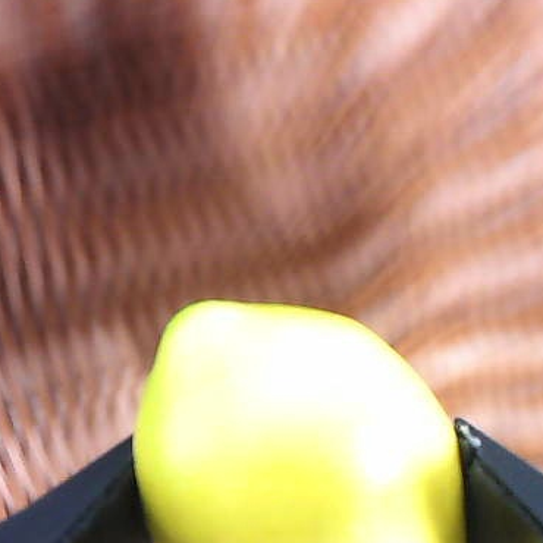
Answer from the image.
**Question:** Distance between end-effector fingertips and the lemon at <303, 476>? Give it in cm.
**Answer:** 3.7

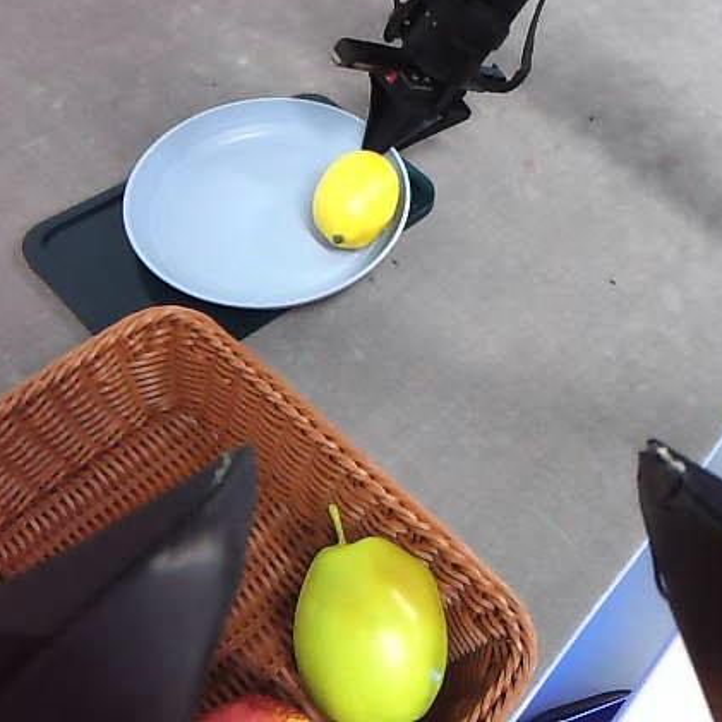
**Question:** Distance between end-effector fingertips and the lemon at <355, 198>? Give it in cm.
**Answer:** 43.1

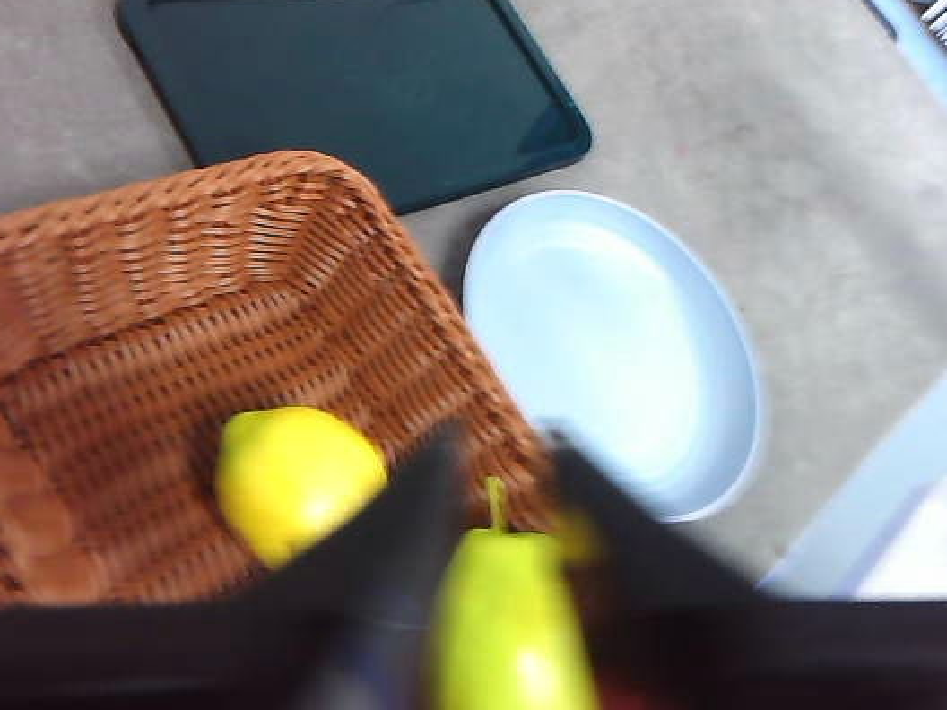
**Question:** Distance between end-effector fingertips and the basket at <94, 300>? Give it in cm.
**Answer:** 24.9

